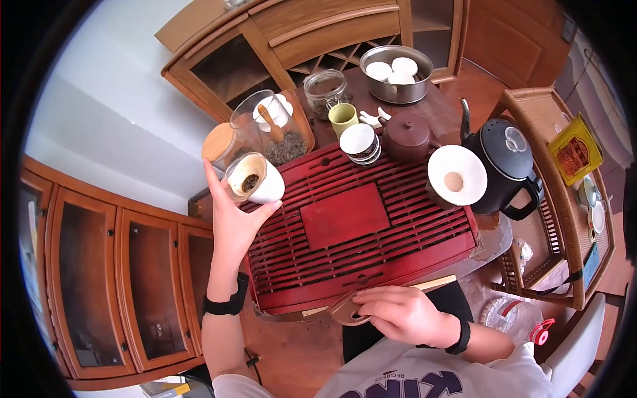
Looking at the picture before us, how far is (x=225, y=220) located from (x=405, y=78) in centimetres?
45.6

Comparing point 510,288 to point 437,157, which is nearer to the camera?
point 437,157

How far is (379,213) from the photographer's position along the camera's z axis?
0.326 m

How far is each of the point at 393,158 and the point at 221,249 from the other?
1.015ft

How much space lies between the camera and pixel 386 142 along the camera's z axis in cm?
31.8

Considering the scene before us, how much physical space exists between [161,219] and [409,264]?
3.468 feet

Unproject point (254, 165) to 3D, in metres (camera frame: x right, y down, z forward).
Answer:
(-0.118, -0.080, 0.311)

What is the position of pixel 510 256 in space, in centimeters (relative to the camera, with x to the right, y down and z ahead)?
(76.0, 17.4, 57.6)

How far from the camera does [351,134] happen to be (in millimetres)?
277

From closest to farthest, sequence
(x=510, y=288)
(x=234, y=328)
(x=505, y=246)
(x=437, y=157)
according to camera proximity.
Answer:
(x=437, y=157), (x=234, y=328), (x=505, y=246), (x=510, y=288)

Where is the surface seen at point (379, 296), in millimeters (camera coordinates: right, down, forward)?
(68, 108, 249)

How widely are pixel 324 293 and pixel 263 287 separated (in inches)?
4.93

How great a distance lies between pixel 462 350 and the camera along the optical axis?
0.657 feet

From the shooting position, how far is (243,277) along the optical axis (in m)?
0.322

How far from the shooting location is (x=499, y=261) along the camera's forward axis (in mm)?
665

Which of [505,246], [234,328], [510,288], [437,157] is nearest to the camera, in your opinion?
[437,157]

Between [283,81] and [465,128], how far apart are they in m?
0.812

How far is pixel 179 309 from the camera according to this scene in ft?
2.295

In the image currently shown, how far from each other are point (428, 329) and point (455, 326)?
5.7 cm

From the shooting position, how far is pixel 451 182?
0.238 m

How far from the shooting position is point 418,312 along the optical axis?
0.681 ft

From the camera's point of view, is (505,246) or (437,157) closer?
(437,157)
